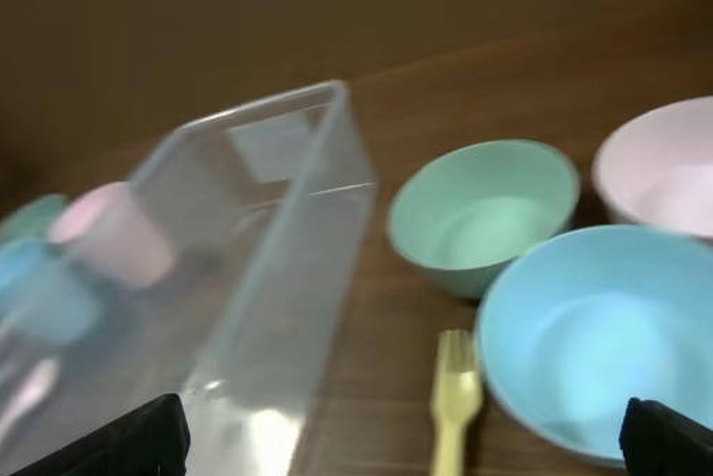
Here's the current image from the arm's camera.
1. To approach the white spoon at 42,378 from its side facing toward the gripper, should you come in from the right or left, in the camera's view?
right
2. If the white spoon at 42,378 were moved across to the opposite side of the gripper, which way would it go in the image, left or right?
right
